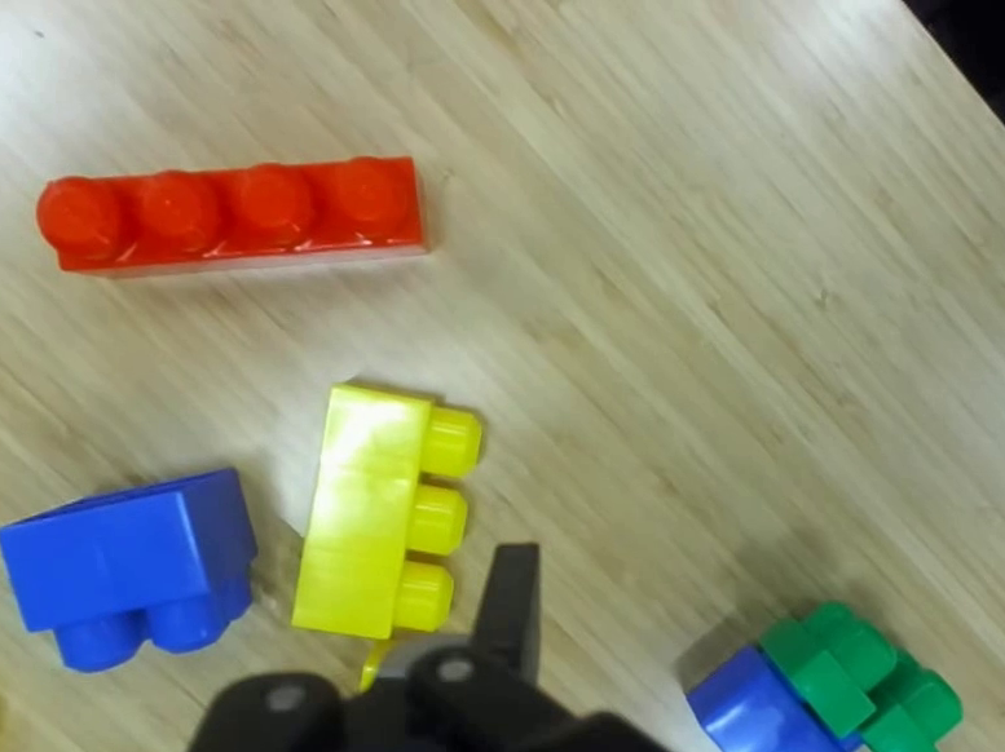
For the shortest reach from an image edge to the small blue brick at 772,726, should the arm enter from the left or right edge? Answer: Right.
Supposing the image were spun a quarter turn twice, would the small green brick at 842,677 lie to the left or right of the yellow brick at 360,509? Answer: Left.
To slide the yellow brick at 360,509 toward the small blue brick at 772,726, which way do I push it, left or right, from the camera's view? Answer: Right.
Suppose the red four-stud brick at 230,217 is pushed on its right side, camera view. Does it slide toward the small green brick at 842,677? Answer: No.
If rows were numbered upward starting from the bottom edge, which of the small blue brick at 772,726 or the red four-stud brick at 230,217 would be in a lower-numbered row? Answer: The small blue brick.
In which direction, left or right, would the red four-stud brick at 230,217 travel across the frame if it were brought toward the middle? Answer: Right.
